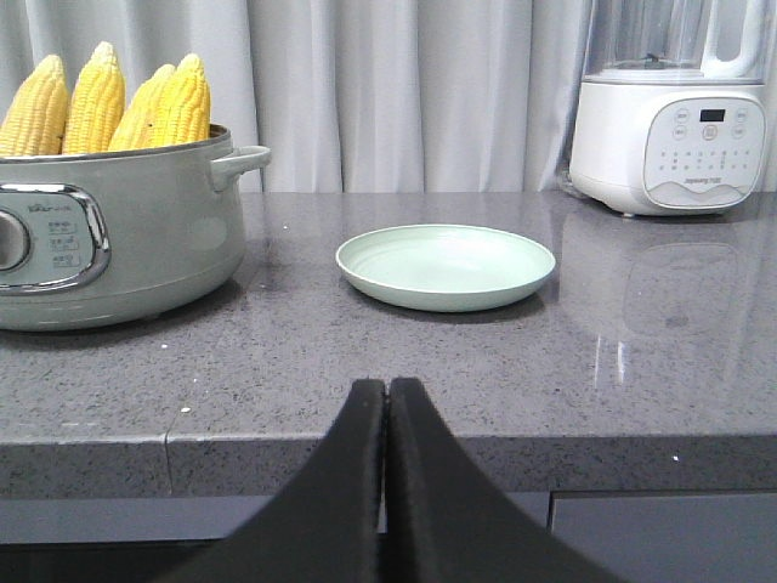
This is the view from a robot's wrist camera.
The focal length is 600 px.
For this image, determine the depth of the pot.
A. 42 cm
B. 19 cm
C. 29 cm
A.
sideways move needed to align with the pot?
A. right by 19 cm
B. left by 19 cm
B.
